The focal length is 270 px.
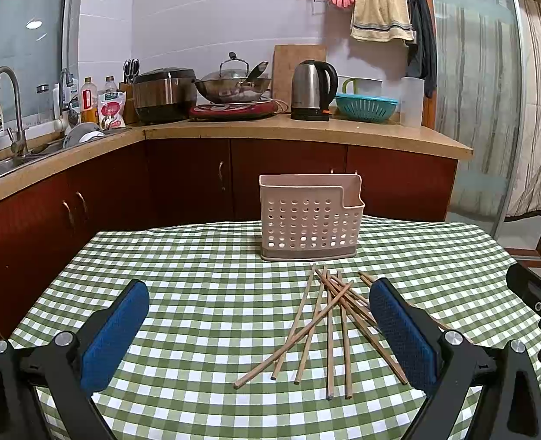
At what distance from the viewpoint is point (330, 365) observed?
278mm

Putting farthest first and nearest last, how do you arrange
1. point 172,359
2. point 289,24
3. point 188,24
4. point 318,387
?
point 188,24 → point 289,24 → point 172,359 → point 318,387

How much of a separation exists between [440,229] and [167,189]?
926mm

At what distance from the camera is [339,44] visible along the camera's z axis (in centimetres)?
104.7

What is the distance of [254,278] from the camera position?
441 millimetres

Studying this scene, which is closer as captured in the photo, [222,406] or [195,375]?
[222,406]

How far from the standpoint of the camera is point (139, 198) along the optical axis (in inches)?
36.55

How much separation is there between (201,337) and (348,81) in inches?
41.36

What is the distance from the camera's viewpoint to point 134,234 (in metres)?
0.556

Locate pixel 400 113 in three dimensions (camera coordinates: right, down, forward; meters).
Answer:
(0.601, -0.478, 1.055)

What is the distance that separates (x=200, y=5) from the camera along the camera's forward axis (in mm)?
1081

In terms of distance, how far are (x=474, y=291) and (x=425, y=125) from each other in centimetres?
98.7

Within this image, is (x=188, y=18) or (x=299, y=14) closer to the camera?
(x=299, y=14)

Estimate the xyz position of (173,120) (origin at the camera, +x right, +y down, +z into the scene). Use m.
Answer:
(-0.400, -0.410, 1.004)

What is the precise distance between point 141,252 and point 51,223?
0.328 meters

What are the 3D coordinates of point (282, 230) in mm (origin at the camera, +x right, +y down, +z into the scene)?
(20, 19, 460)

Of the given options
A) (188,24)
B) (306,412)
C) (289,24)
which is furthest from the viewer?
(188,24)

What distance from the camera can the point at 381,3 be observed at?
82.7 centimetres

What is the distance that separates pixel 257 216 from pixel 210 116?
1.319 ft

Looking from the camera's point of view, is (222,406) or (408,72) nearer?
(222,406)

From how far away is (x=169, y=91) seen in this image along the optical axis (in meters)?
0.938

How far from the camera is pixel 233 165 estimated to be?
33.73 inches

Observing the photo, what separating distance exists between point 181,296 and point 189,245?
0.154m
